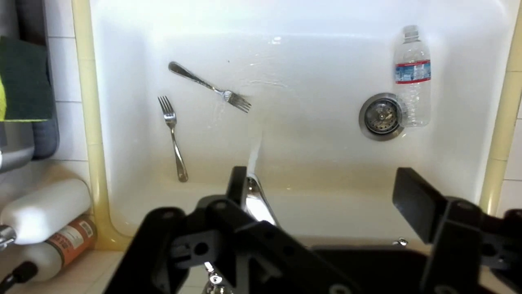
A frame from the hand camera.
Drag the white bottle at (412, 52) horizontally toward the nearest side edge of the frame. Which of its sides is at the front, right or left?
right
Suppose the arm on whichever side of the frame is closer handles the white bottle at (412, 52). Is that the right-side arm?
yes
